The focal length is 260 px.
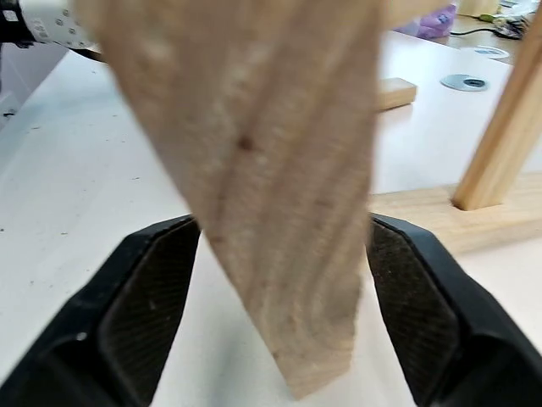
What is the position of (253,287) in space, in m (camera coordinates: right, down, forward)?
(-0.007, 0.022, 0.074)

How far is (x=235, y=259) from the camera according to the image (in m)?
0.07

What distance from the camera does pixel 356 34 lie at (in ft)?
0.15

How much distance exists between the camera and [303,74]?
0.153ft

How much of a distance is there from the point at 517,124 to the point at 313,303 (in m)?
0.14

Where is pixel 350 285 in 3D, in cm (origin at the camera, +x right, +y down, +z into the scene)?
(2.2, 2.3, 7.8)

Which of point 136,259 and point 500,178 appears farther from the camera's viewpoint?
point 500,178

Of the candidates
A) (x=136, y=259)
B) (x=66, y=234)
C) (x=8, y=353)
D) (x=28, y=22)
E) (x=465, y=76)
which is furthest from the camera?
(x=465, y=76)

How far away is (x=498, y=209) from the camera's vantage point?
0.550 feet

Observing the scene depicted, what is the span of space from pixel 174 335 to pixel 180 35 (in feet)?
0.25

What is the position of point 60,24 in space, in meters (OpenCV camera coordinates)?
(-0.214, -0.183, 0.249)

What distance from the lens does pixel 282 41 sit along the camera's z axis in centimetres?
4.3

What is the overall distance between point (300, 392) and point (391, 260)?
7.2 cm

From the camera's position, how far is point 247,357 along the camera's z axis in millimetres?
119

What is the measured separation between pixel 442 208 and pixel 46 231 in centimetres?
27.7

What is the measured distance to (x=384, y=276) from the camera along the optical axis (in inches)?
3.08

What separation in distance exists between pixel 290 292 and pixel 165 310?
0.04m

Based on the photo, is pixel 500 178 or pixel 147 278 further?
pixel 500 178

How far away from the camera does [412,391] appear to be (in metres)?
0.06

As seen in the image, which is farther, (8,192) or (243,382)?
(8,192)

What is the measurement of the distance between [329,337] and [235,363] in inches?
2.12

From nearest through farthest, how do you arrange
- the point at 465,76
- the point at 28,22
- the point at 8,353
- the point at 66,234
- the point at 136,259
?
the point at 136,259, the point at 8,353, the point at 66,234, the point at 28,22, the point at 465,76

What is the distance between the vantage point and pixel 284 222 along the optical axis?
0.06 metres
